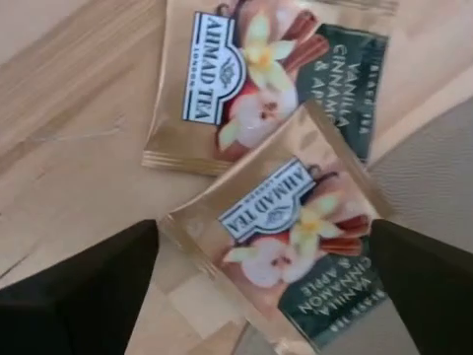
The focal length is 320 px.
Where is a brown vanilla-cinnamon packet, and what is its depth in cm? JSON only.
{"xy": [261, 54], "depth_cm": 10.0}
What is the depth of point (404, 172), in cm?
11.5
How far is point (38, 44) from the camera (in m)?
0.093
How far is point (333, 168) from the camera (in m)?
0.108
